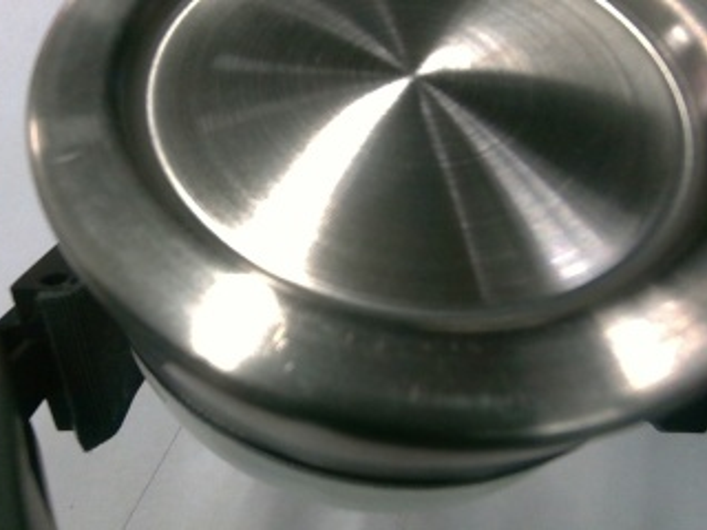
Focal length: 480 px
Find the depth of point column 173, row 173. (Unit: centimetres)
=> around 6.3cm
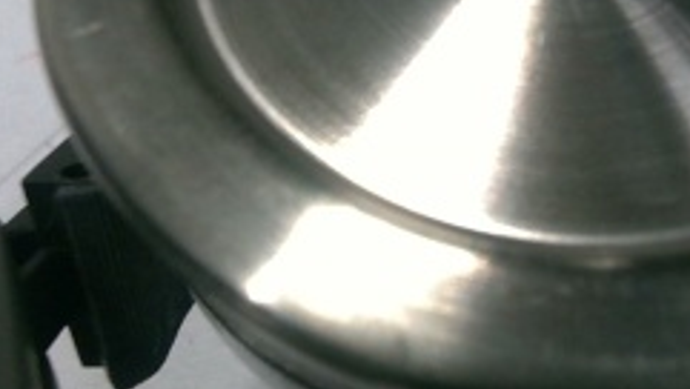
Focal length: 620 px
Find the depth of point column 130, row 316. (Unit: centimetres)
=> around 9.0cm
